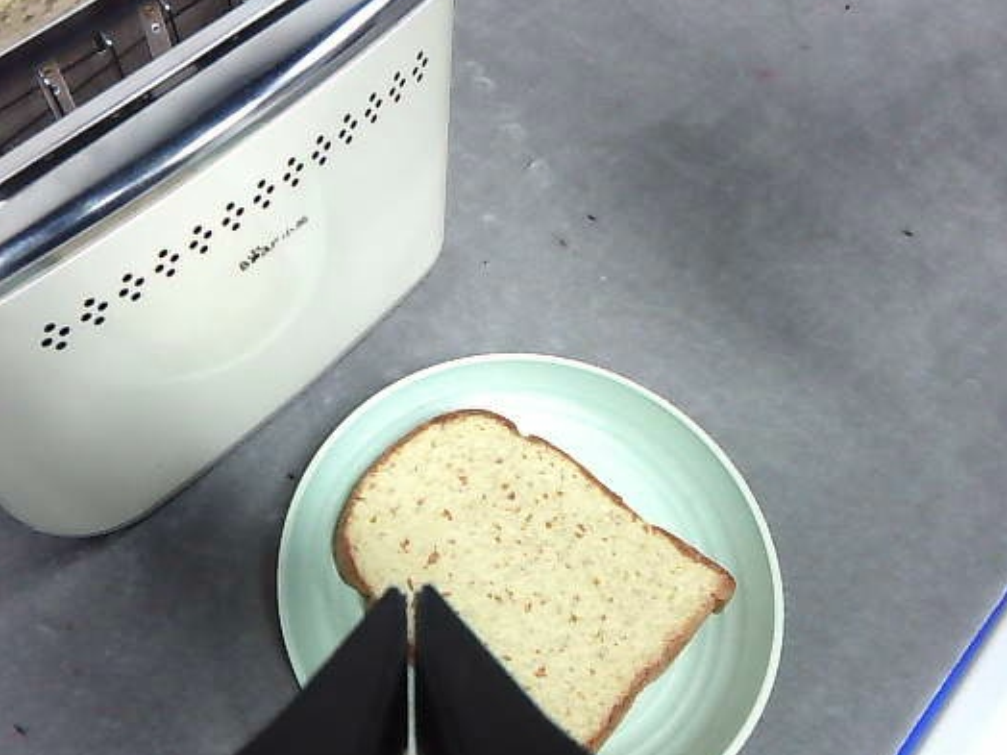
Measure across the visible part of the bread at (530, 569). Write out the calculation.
Actual size ≈ 14.1 cm
Opposite edges: (375, 463), (668, 664)
Size in pixels = √((668 − 375)² + (664 − 463)²) = 355 px
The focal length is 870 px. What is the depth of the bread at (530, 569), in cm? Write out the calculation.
Depth = focal length × actual size ÷ size in pixels = 870 × 14.1 ÷ 355 = 34.6 cm
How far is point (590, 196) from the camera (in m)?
0.488
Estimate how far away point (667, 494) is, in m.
0.390
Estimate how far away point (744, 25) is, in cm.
56.0
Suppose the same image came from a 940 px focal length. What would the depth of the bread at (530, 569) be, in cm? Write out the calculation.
Depth = focal length × actual size ÷ size in pixels = 940 × 14.1 ÷ 355 = 37.3 cm
